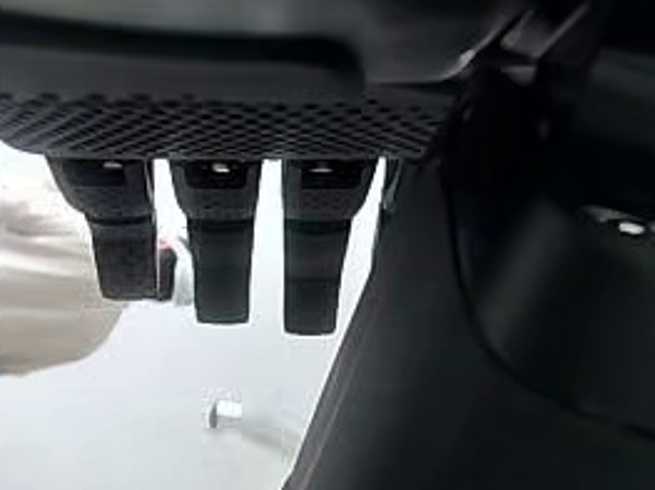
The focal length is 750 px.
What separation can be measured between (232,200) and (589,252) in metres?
0.090

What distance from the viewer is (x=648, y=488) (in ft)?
0.214

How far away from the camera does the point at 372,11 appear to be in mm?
54

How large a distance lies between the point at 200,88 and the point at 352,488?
0.127 feet

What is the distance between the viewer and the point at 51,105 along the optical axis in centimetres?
7.7

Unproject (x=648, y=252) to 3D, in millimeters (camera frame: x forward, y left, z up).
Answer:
(58, -24, -1)

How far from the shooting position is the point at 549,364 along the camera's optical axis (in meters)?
0.061

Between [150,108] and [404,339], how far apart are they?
3.6 cm

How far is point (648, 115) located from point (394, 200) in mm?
25

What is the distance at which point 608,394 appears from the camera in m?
0.062

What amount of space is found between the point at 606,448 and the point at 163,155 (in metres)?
0.067

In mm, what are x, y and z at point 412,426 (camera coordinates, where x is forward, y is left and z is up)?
(65, -7, -16)

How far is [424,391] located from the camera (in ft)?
0.210

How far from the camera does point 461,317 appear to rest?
0.062 m

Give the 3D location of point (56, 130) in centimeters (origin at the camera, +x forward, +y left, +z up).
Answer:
(8.9, 3.3, 1.4)

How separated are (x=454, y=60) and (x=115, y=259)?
11.1cm

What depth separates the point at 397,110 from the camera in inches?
3.13

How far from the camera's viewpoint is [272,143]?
93mm
